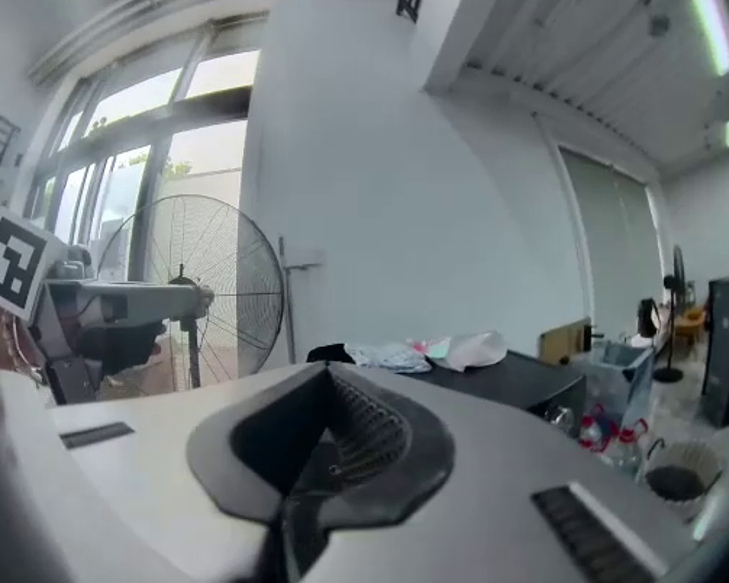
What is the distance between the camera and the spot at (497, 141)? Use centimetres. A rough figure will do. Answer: Approximately 123 cm
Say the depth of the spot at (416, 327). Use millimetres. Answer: Approximately 1082 mm
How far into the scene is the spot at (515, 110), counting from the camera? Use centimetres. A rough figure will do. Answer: Approximately 130 cm
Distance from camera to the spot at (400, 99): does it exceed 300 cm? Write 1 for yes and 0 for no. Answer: 0
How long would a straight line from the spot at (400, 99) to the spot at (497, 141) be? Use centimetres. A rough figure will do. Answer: Approximately 74 cm
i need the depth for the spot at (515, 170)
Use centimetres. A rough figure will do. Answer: Approximately 124 cm
